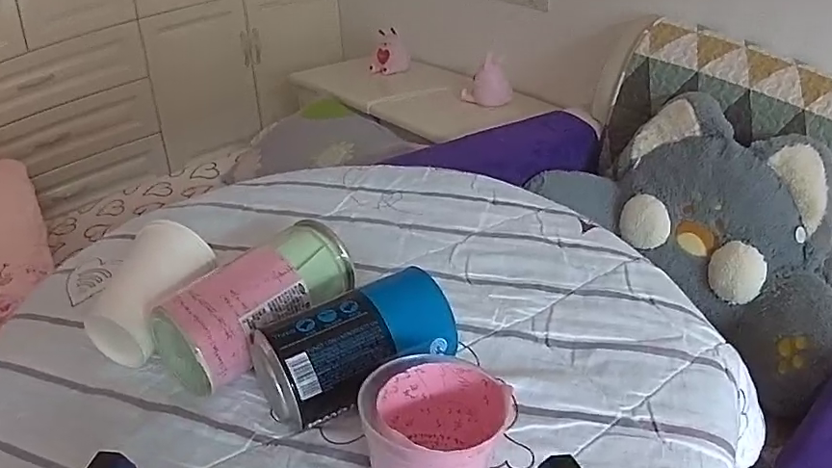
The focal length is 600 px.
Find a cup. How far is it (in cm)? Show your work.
Position in the image: (163, 258)
Opposite edges: (103, 353), (190, 230)
Apparent size = √((190 - 103)² + (353 - 230)²) = 151 px
True size ≈ 11.1 cm
Depth = focal length × true size / apparent size = 600 × 11.1 / 151 = 44.1 cm
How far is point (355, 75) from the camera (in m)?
1.83
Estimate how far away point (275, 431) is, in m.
0.35
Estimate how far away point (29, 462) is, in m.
0.34
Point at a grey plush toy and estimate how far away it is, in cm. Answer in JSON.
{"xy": [730, 219], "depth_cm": 74.9}
